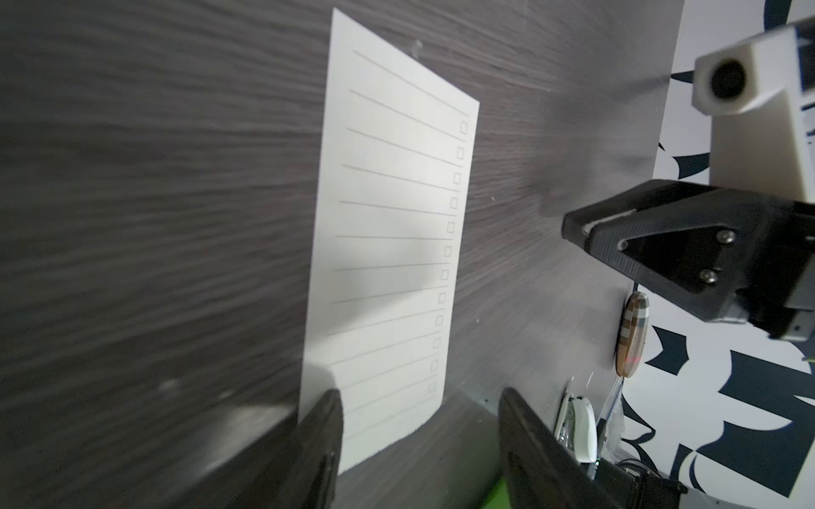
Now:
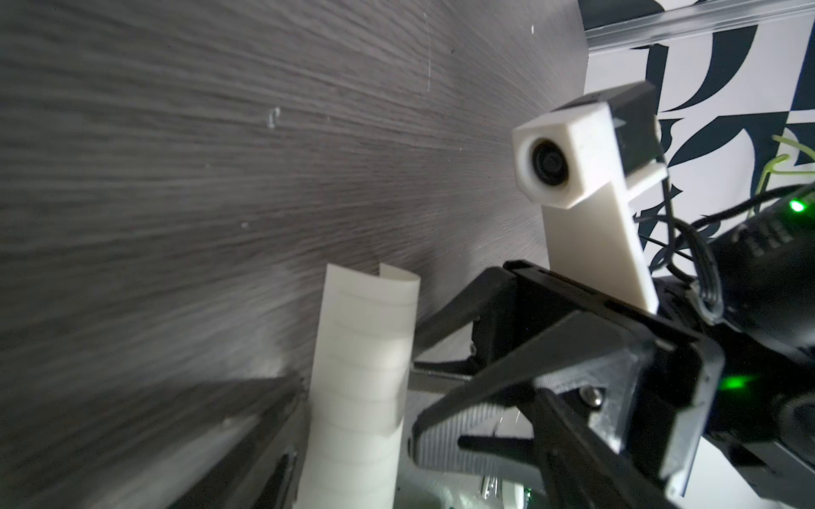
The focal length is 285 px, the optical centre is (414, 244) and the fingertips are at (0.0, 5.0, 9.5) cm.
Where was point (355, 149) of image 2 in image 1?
[468, 81]
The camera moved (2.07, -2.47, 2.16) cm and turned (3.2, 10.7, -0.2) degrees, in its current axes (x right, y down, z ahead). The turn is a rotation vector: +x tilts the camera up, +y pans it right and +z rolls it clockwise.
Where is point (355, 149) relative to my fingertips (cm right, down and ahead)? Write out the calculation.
In image 1: (468, 81)
Lens distortion: small
With the camera's turn undone = (468, 81) rotated by (-3.2, -10.7, 0.2) degrees = (414, 104)
Shift in x = 414 - 355 = 59 px
Pixels from centre = 414 - 414 = 0 px
Depth = (focal length · move right - pixels from centre · move ahead) / shift = (285 · 2.07 - 0 · 2.16) / 59 = (589.95 - 0) / 59 = 589.95 / 59 = 10.0 cm
Right of the camera = (x - centre x) · depth / focal length = (355 - 414) · 10.0 / 285 = -2.1 cm
Down from the camera = (y - centre y) · depth / focal length = (149 - 244) · 10.0 / 285 = -3.3 cm
Offset = (right, down, depth) - fingertips = (-2.1, -3.3, 10.0) - (0.0, 5.0, 9.5) = (-2.1, -8.3, 0.5) cm
Between the fingers? no
